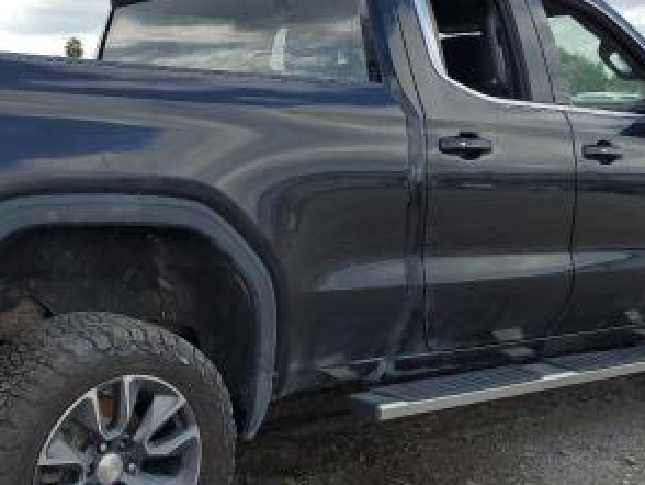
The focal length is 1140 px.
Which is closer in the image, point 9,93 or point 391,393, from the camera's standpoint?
point 9,93

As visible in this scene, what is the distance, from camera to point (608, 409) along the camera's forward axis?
5.56m

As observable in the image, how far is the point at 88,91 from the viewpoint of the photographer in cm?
299

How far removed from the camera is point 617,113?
486 centimetres

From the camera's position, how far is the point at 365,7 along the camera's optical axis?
13.2 ft

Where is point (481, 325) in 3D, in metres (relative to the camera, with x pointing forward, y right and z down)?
(4.23, 0.57, 0.31)

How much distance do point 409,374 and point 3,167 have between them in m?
1.78

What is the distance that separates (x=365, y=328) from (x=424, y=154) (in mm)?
614

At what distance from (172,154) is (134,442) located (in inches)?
31.7

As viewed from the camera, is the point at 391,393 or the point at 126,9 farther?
the point at 126,9

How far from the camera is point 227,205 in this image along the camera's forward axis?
10.8ft

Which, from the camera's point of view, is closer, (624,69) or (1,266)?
(1,266)

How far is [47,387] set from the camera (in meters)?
2.85

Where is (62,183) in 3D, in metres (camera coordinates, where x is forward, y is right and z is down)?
(2.90, -0.67, -0.16)

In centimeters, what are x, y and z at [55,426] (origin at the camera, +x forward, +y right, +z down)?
(288, -69, 48)

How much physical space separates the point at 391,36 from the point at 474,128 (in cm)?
44

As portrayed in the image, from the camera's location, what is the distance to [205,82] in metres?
3.29

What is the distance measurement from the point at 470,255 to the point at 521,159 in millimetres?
438

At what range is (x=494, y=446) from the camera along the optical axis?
4836 millimetres

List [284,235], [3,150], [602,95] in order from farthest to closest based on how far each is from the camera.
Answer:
[602,95] → [284,235] → [3,150]

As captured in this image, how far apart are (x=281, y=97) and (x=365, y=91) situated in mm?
397

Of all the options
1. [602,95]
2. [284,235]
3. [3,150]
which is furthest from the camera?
[602,95]

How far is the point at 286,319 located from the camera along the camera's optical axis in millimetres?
3519
